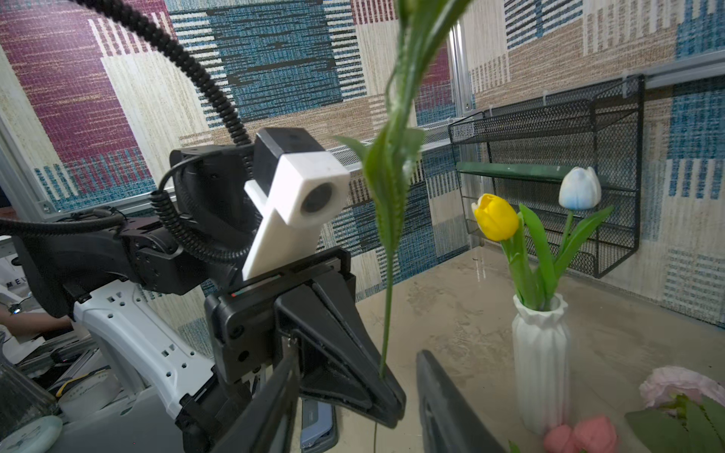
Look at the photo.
[request] Is the white ribbed vase farther from the gripper's fingertips than 18 inches, taking the shortest straight path? (yes/no)
[reply] No.
[request] left or right: which way should the yellow tulip seen at (x=497, y=218) move to be centred horizontally in the shot?
[reply] Left.
[request] Is the white tulip seen at (x=580, y=192) within 19 inches of the gripper fingertips along a straight line? (yes/no)
[reply] Yes.
[request] From what you can see on screen, is the white ribbed vase up or down from the yellow tulip seen at (x=497, y=218)?
[reply] Down.
